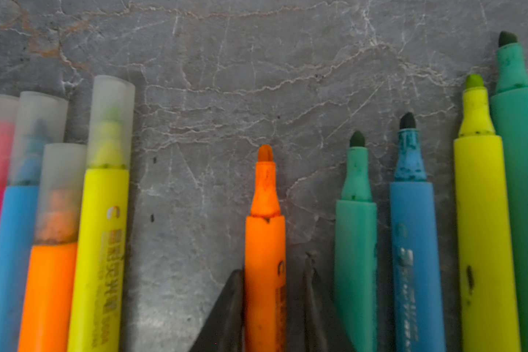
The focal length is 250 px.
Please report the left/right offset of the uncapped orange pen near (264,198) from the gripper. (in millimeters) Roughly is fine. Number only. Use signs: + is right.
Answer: -2
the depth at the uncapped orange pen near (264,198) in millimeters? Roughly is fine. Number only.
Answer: 89
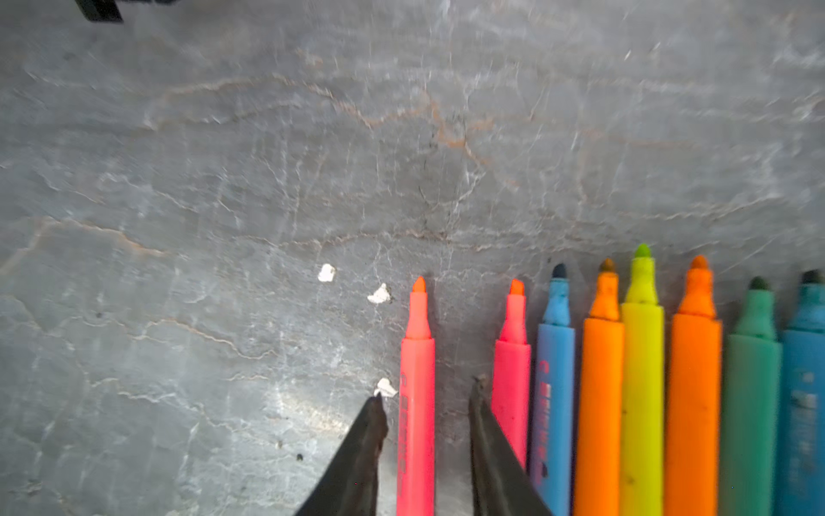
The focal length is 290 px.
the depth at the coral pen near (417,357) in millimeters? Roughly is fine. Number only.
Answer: 123
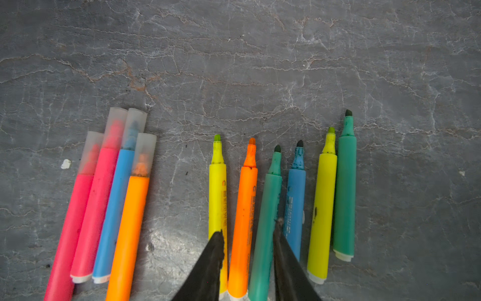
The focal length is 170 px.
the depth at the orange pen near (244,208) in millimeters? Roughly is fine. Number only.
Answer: 140
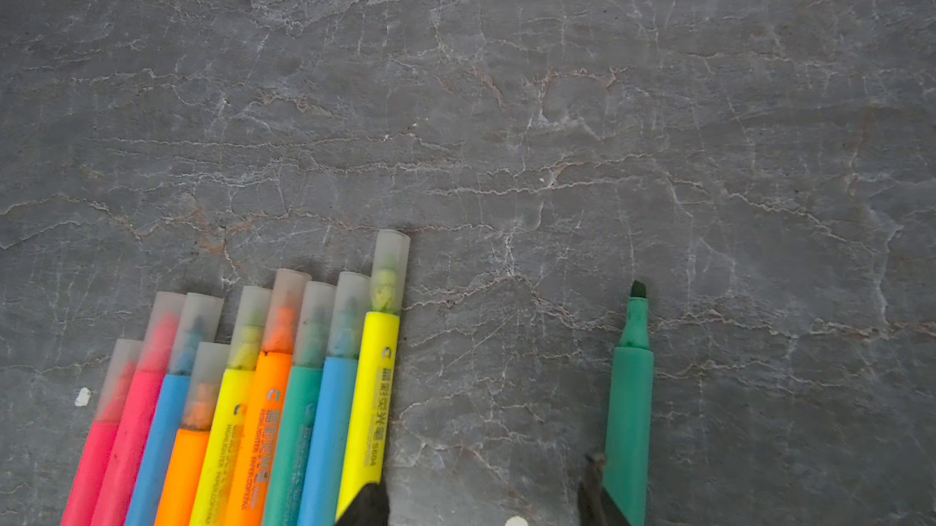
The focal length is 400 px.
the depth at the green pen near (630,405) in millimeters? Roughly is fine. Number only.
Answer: 149
